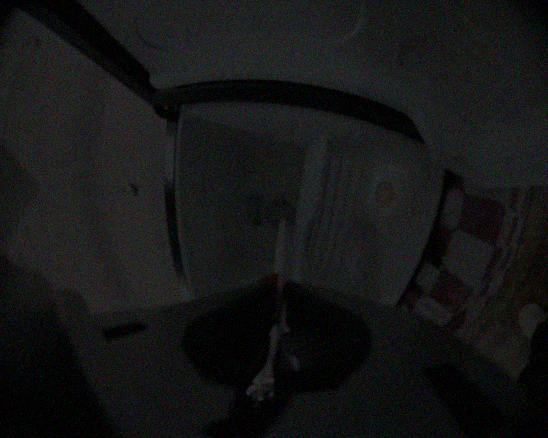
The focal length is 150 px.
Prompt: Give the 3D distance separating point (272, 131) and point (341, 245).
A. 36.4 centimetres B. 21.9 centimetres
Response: A

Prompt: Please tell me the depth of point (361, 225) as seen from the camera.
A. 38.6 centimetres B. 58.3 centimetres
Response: A

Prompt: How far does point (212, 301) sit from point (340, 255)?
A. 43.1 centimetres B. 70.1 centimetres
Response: A

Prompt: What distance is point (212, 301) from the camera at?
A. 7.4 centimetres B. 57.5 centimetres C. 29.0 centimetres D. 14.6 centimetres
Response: A

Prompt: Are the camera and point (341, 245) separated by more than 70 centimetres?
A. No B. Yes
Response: A

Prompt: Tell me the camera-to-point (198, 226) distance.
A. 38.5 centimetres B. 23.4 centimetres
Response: B

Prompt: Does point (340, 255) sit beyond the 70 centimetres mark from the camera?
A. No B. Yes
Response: A

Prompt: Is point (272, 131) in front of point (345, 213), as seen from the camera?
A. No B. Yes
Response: B

